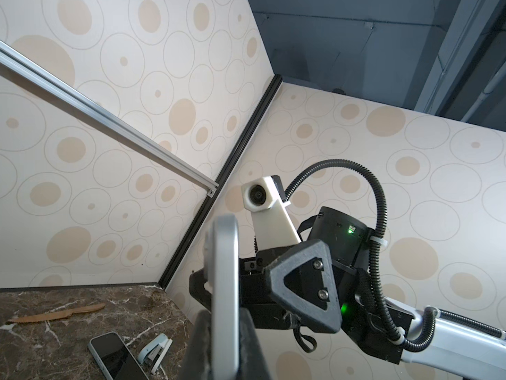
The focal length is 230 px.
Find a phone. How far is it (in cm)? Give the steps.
Position in the image: (127, 379)
Edges: (104, 374), (133, 357)
Apparent size = √((133 - 104)² + (374 - 357)²) = 34 px
True size ≈ 6.7 cm
Depth = focal length · true size / apparent size = 230 · 6.7 / 34 = 45.3 cm
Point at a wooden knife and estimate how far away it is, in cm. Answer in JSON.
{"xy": [62, 314], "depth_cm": 53.5}
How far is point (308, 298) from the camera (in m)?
0.187
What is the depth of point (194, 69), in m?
0.670
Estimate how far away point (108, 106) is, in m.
0.545
